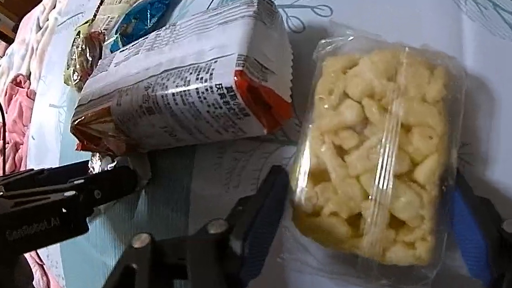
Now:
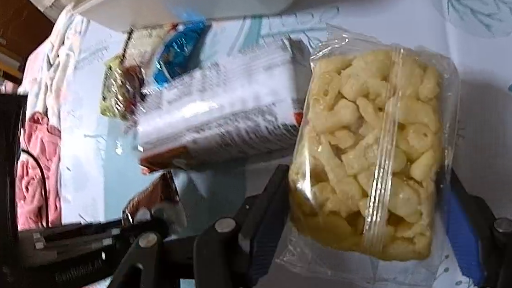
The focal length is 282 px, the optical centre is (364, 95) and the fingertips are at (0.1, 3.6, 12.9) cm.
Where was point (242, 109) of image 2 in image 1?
[179, 66]
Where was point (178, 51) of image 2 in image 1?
[139, 22]
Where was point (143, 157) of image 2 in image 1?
[74, 123]
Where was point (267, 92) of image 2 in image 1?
[214, 47]
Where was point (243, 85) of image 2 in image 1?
[191, 41]
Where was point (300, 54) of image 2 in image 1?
[269, 17]
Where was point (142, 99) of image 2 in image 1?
[97, 66]
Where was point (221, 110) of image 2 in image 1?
[158, 68]
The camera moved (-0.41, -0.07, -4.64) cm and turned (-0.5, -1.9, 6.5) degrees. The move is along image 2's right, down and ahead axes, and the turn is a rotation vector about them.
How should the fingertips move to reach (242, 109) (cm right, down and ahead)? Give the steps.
In image 1: (179, 66)
Lens distortion: too large to triangulate
Estimated depth ≈ 15.5 cm
Right of the camera ≈ -7.1 cm
Down from the camera ≈ 0.8 cm
From the fingertips = (right, down, depth) - fingertips = (-7.1, 0.8, 15.5) - (0.1, 3.6, 12.9) = (-7.2, -2.8, 2.6) cm
Between the fingers? no
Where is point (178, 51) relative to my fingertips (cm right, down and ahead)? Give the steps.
In image 1: (139, 22)
Lens distortion: too large to triangulate
Estimated depth ≈ 21.5 cm
Right of the camera ≈ -17.0 cm
Down from the camera ≈ -4.0 cm
From the fingertips = (right, down, depth) - fingertips = (-17.0, -4.0, 21.5) - (0.1, 3.6, 12.9) = (-17.1, -7.6, 8.6) cm
Between the fingers? no
